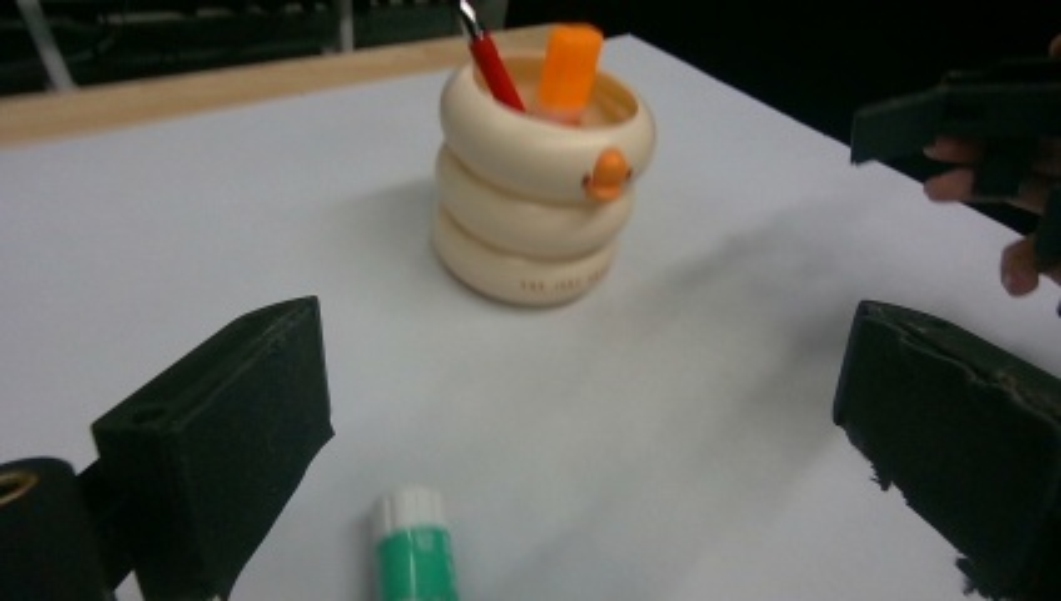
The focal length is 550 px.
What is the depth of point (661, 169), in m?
0.422
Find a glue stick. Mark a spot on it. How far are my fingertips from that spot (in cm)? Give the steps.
Where the fingertips would meet: at (576, 337), depth ≈ 11.4 cm
Glue stick: at (416, 552), depth ≈ 16.7 cm
Forward = object depth − fingertip depth = 16.7 − 11.4 = 5.3 cm
Right of the fingertips ≈ -4.5 cm
Down from the fingertips ≈ 7.0 cm
Distance = √(forward² + right² + down²) = √(5.3² + (-4.5)² + 7.0²) = 9.9 cm
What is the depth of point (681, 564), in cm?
20.5
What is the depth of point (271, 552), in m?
0.182
